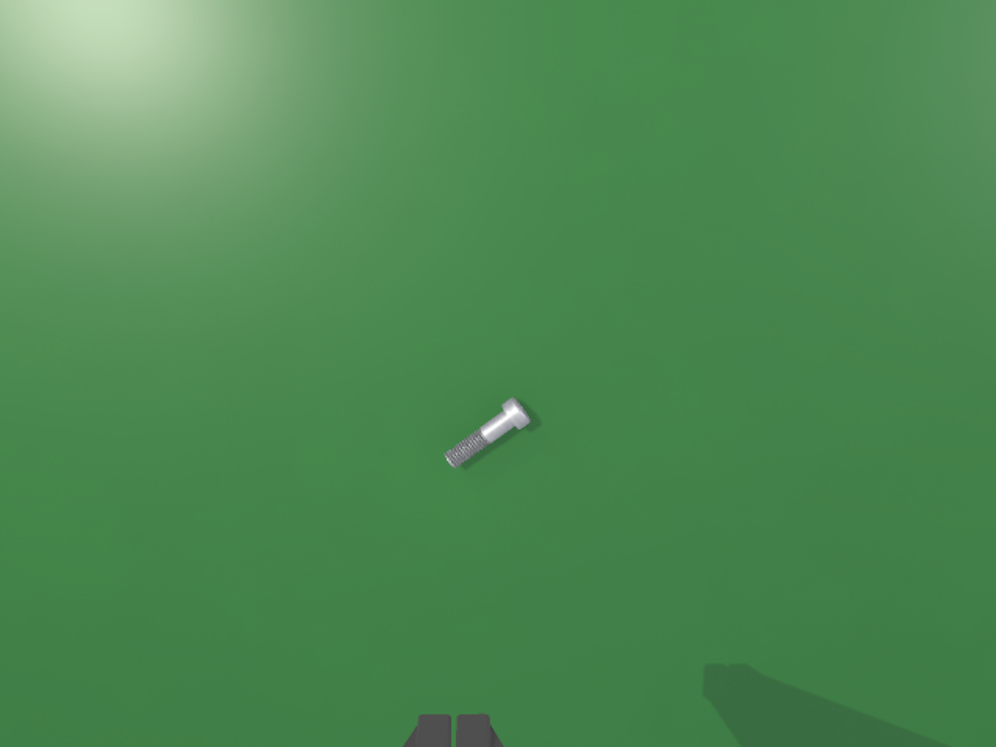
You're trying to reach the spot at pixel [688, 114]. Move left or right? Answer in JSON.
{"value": "right"}

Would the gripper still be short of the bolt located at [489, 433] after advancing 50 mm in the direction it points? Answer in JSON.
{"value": true}

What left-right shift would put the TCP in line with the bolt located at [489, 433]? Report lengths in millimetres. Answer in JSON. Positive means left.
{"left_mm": -9}

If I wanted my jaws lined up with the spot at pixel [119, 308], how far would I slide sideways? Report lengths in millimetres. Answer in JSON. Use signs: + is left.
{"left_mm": 101}

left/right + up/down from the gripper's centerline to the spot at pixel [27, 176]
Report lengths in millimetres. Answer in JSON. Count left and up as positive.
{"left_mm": 124, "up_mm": 99}

